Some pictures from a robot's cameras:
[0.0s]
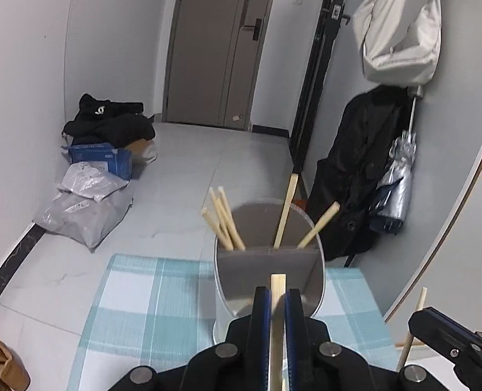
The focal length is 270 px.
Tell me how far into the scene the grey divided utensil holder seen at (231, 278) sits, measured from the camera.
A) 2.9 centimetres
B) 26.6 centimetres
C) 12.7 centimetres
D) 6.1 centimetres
B) 26.6 centimetres
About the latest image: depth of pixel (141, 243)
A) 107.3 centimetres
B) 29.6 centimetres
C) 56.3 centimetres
A) 107.3 centimetres
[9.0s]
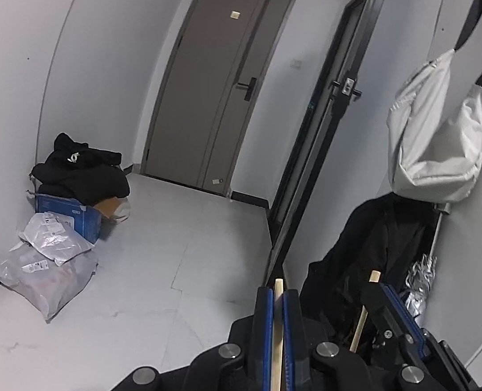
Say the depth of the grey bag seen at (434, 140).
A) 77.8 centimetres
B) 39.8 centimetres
B) 39.8 centimetres
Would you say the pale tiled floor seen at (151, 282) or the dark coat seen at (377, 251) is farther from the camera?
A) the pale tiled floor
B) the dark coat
A) the pale tiled floor
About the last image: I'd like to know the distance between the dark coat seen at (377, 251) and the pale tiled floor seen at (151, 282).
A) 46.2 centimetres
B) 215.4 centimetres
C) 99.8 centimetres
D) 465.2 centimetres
C) 99.8 centimetres
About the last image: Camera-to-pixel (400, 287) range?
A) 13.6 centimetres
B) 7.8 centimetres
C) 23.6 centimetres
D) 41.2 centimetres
D) 41.2 centimetres
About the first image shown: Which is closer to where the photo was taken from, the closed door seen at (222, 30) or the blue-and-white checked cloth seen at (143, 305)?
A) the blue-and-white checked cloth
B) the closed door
A) the blue-and-white checked cloth
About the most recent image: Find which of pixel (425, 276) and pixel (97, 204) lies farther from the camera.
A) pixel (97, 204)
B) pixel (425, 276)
A) pixel (97, 204)
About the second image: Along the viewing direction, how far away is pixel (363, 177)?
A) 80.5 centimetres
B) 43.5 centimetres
A) 80.5 centimetres
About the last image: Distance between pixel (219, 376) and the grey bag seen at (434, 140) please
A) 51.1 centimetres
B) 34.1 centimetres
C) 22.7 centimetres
A) 51.1 centimetres
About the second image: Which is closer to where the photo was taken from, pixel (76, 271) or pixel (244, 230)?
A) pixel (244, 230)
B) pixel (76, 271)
B) pixel (76, 271)
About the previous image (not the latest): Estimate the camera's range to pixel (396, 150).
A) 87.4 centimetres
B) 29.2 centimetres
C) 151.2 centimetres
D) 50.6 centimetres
D) 50.6 centimetres
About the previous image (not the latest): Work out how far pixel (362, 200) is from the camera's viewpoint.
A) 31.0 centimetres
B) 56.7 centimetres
B) 56.7 centimetres
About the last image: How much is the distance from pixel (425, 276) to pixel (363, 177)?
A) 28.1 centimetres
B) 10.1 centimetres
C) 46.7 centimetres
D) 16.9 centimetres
C) 46.7 centimetres
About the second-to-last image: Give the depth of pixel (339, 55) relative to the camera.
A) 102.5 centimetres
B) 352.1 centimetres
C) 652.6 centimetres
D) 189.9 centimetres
A) 102.5 centimetres
